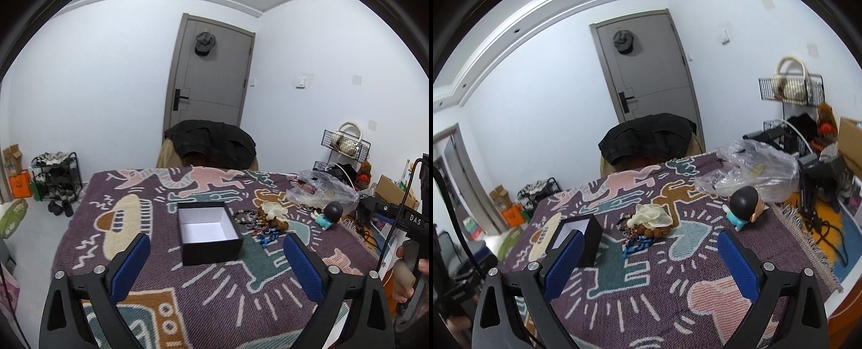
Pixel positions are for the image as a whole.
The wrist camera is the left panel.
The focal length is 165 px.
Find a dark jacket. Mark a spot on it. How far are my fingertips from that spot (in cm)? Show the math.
Where the fingertips would meet: at (215, 230), depth ≈ 13.1 cm
Dark jacket: at (212, 144), depth ≈ 81.0 cm
Ahead = object depth - fingertip depth = 81.0 - 13.1 = 67.9 cm
Right of the fingertips ≈ -1.8 cm
Down from the fingertips ≈ -24.8 cm
Straight-line distance = √(ahead² + right² + down²) = √(67.9² + (-1.8)² + (-24.8)²) = 72.3 cm
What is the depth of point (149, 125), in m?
1.531
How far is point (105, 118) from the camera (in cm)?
129.8
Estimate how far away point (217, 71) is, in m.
1.460
